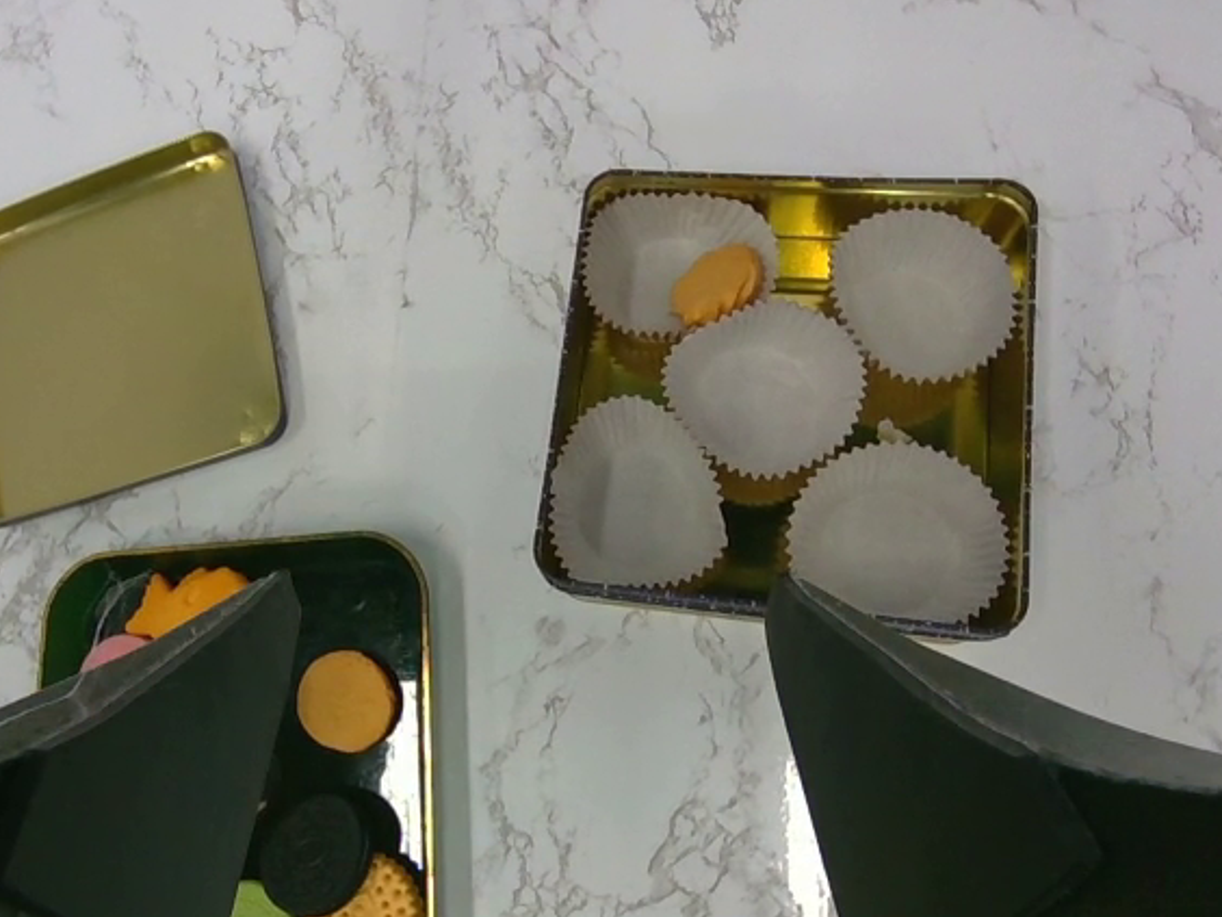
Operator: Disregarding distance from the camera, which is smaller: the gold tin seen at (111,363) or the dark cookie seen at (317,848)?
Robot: the dark cookie
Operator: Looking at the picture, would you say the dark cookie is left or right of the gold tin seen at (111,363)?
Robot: right
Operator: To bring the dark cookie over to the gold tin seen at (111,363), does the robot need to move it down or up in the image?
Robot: up
